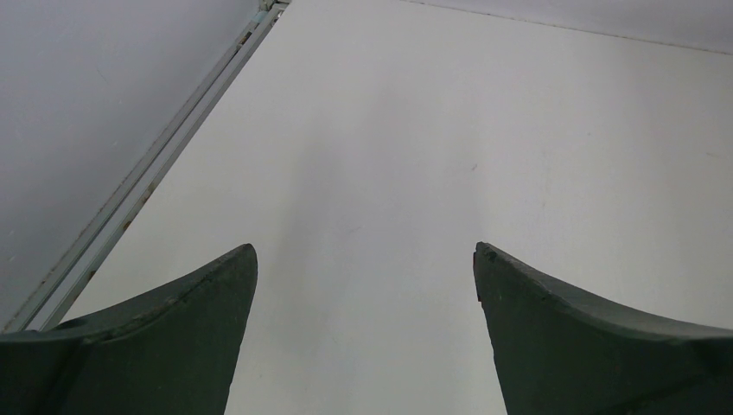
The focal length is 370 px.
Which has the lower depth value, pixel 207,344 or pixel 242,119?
pixel 207,344
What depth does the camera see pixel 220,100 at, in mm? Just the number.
345
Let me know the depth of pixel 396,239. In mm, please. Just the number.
271
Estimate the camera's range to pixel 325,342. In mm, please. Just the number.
229
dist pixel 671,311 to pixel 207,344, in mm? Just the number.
286
